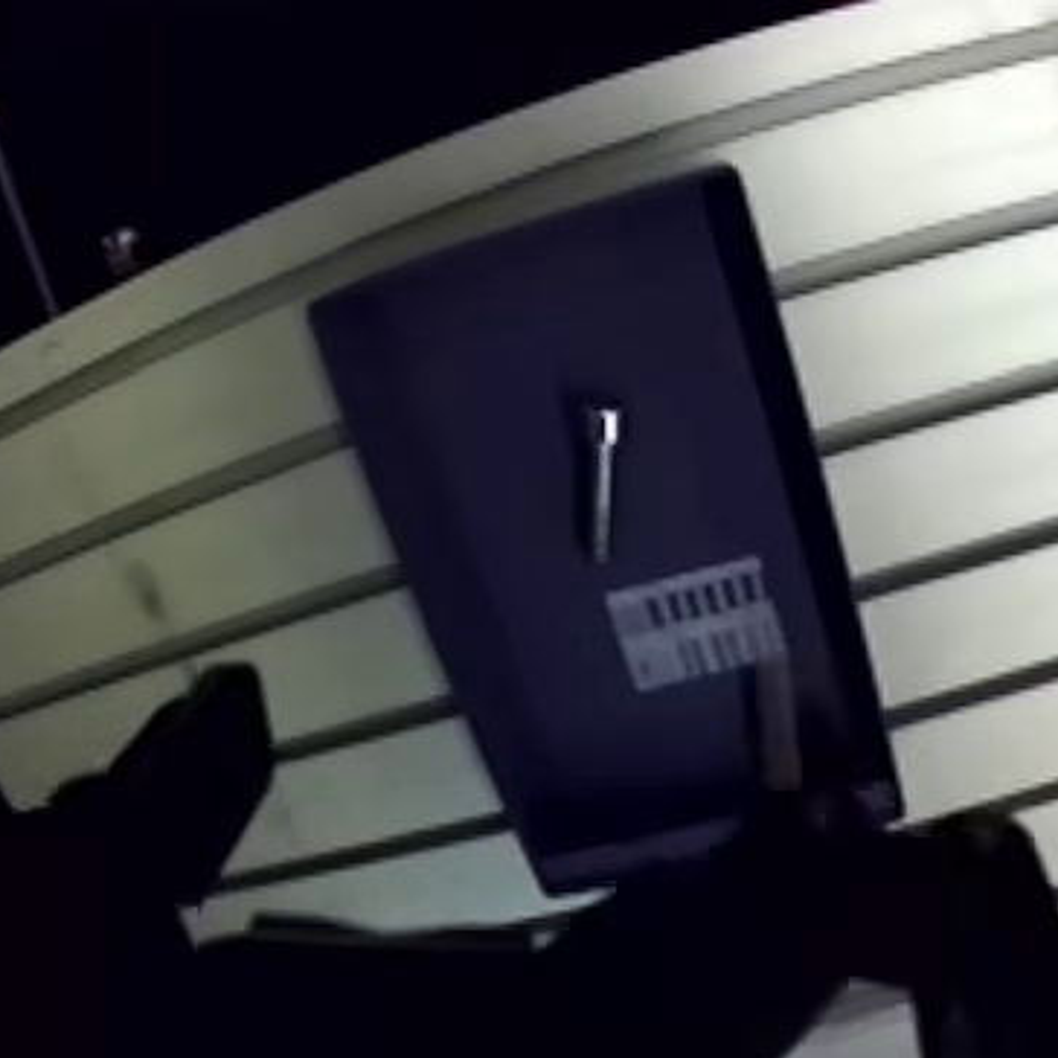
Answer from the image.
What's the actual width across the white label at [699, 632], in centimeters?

3.5 cm

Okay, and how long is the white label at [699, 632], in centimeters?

5.0 cm

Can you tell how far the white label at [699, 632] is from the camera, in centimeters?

35.3 cm

